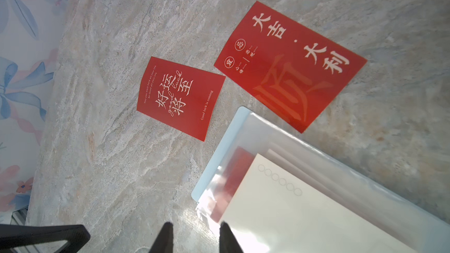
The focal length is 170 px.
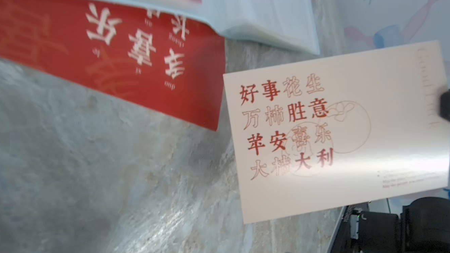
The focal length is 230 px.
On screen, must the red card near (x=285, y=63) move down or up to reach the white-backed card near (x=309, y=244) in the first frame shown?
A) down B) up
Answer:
A) down
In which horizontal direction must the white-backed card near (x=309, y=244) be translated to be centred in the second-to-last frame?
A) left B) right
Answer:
A) left
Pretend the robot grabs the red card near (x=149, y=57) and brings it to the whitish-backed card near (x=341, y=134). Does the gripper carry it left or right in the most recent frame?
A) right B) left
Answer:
A) right
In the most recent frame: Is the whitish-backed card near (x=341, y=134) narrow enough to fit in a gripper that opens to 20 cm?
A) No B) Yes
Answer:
B) Yes
